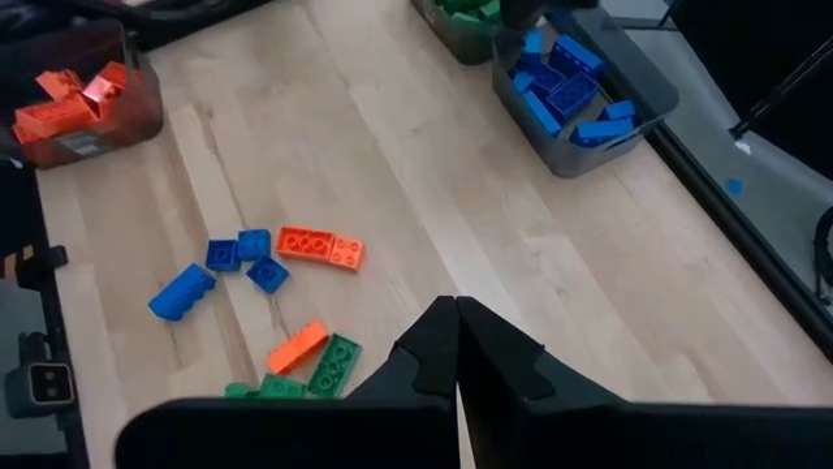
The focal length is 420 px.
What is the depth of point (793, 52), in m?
1.209
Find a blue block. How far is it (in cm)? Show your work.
Position in the image: (175, 300)
Endpoints: (159, 316), (205, 272)
Apparent size = sqrt((205 - 159)**2 + (316 - 272)**2) = 64 px
Actual size ~ 6.4 cm
Depth = focal length * actual size / apparent size = 420 * 6.4 / 64 = 42.0 cm
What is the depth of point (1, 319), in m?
0.468
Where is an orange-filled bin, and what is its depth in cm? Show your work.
Position in the image: (80, 82)
Endpoints: (56, 33), (89, 156)
Apparent size = sqrt((89 - 56)**2 + (156 - 33)**2) = 127 px
Actual size ~ 15.7 cm
Depth = focal length * actual size / apparent size = 420 * 15.7 / 127 = 51.9 cm
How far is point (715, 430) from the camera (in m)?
0.035
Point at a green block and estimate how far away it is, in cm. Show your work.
Position in the image: (279, 388)
Endpoints: (260, 386), (303, 386)
Apparent size = 303 - 260 = 43 px
Actual size ~ 4.5 cm
Depth = focal length * actual size / apparent size = 420 * 4.5 / 43 = 44.0 cm
